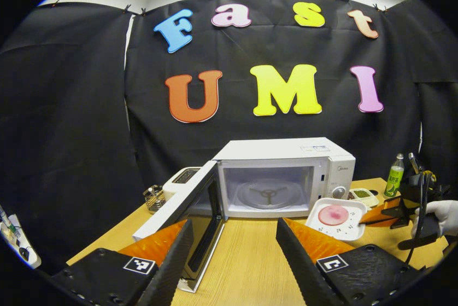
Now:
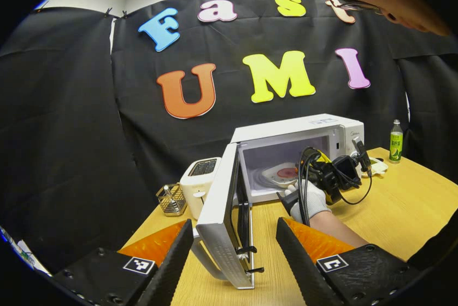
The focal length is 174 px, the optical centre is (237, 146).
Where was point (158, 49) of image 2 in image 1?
[170, 51]
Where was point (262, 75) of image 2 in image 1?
[268, 87]
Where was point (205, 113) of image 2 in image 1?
[206, 120]
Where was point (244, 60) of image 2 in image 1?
[252, 70]
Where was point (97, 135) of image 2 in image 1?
[102, 129]
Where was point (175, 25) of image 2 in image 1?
[189, 27]
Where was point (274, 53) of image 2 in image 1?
[284, 66]
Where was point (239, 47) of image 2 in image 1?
[249, 56]
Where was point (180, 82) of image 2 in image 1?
[186, 86]
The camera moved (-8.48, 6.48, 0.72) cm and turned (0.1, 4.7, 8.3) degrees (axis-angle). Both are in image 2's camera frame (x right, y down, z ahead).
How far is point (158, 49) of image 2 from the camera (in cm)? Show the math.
Match in image 1: (170, 51)
Lens distortion: too large to triangulate
Estimated depth ≈ 71.8 cm
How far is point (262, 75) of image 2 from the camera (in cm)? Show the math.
Match in image 1: (268, 87)
Lens distortion: too large to triangulate
Estimated depth ≈ 79.7 cm
